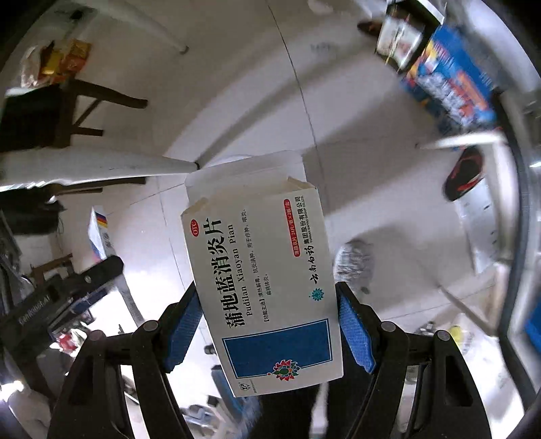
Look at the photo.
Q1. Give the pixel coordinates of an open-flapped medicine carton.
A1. (264, 280)

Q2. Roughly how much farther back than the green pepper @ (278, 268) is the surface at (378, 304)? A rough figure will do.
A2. This image doesn't seem to have a green pepper in it.

